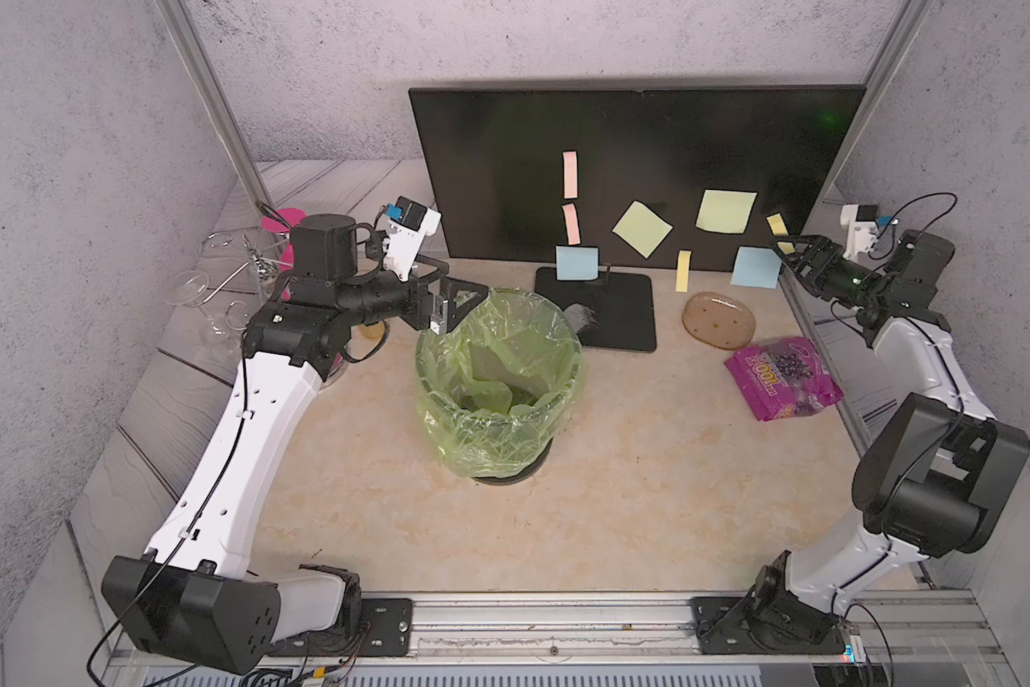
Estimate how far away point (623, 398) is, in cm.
99.0
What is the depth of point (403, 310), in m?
0.620
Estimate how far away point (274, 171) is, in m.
1.102
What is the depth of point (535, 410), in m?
0.675
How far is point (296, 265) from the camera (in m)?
0.530
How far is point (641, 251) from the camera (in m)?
0.897
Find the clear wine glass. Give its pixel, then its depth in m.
(191, 286), 0.803 m
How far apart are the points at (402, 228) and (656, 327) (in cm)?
67.4
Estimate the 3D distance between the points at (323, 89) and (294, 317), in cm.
62.3
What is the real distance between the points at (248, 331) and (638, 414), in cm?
70.0
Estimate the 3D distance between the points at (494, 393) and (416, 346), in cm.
24.2
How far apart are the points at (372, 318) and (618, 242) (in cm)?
47.5
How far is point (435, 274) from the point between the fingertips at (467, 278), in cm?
5.2
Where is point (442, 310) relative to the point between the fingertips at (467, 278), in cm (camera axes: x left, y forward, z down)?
2.0, -9.5, 4.0
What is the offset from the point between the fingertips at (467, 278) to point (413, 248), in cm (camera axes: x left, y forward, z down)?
5.6, -8.7, -3.2
